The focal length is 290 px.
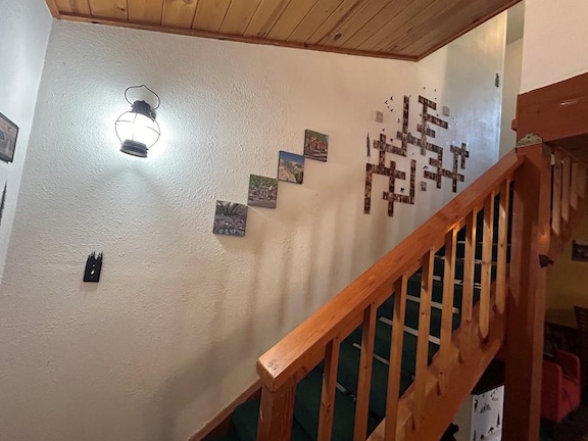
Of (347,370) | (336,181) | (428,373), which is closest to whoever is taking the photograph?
(428,373)

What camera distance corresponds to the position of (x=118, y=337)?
4.73 ft

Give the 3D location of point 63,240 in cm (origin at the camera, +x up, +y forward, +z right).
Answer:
(-9, 135, -109)

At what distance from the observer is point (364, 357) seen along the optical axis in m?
0.99

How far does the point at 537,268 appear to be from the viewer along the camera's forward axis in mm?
1401

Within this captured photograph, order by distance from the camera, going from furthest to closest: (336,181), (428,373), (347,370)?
(336,181) > (347,370) > (428,373)

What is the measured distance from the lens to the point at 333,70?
2073 mm

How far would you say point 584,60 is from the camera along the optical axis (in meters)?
1.38

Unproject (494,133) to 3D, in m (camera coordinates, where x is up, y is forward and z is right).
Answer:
(0.91, 3.13, 2.09)

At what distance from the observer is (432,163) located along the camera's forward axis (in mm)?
2553

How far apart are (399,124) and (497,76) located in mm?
1670

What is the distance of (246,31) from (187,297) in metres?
1.57

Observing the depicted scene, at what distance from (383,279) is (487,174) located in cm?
89

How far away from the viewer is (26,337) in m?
1.28

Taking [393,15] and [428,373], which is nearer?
[428,373]

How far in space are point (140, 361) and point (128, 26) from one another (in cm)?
175

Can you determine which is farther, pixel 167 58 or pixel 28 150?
pixel 167 58

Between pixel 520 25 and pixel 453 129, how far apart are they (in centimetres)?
209

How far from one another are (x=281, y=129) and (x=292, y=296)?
108 cm

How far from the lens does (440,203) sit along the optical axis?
2.63m

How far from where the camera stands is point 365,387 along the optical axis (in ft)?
3.21

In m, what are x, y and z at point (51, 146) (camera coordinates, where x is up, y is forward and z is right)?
(0.35, 1.34, -1.14)
